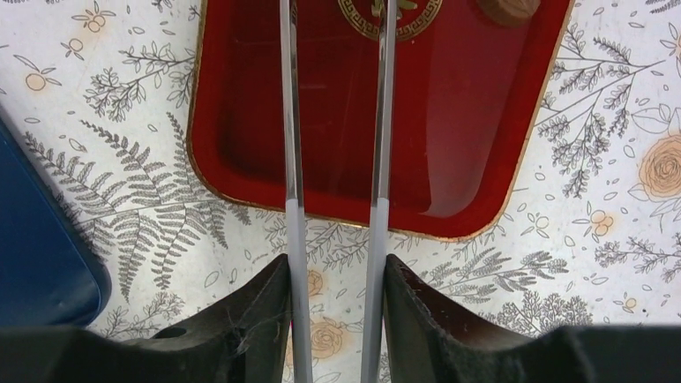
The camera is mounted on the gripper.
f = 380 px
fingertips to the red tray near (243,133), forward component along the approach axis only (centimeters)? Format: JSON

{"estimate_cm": 8.0}

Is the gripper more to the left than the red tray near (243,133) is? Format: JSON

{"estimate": false}

